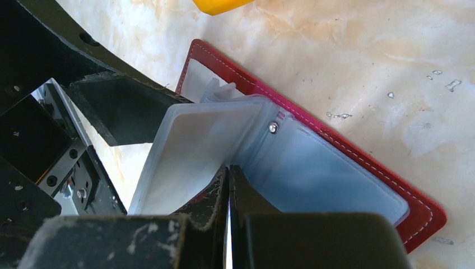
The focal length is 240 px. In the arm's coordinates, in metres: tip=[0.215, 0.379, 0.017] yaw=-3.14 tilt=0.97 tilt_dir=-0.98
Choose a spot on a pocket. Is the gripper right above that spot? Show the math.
Pocket: pixel (190, 140)
Where the gripper would land: (237, 167)
Error right in the image ≈ 0.007 m, after correcting for the viewing angle (in raw pixels, the point is left of the landing spot)
Error up in the image ≈ 0.022 m
Image right, in the arm's axes = (cos(yaw), sin(yaw)) = (cos(-3.14), sin(-3.14)) = (-1.000, -0.002)
Image up, in the arm's axes = (-sin(yaw), cos(yaw)) = (0.002, -1.000)
Move = error right × image right + error up × image up = 0.007 × (-1.000, -0.002) + 0.022 × (0.002, -1.000) = (-0.007, -0.022) m
Goal = tip + move = (0.215, 0.379) + (-0.007, -0.022) = (0.208, 0.357) m
Distance to move = √((-0.007)² + (-0.022)²) = 0.023 m
Lined up (within 0.02 m)? 0.023 ≥ 0.02, so no
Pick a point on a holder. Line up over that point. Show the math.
Holder: pixel (363, 162)
Where the gripper would land: (237, 167)
Error right in the image ≈ 0.073 m
Error up in the image ≈ 0.014 m
Image right, in the arm's axes = (cos(yaw), sin(yaw)) = (cos(-3.14), sin(-3.14)) = (-1.000, -0.002)
Image up, in the arm's axes = (-sin(yaw), cos(yaw)) = (0.002, -1.000)
Move = error right × image right + error up × image up = 0.073 × (-1.000, -0.002) + 0.014 × (0.002, -1.000) = (-0.073, -0.014) m
Goal = tip + move = (0.215, 0.379) + (-0.073, -0.014) = (0.142, 0.365) m
Distance to move = √((-0.073)² + (-0.014)²) = 0.074 m
Lined up before the move (within 0.02 m)? 0.074 ≥ 0.02, so no
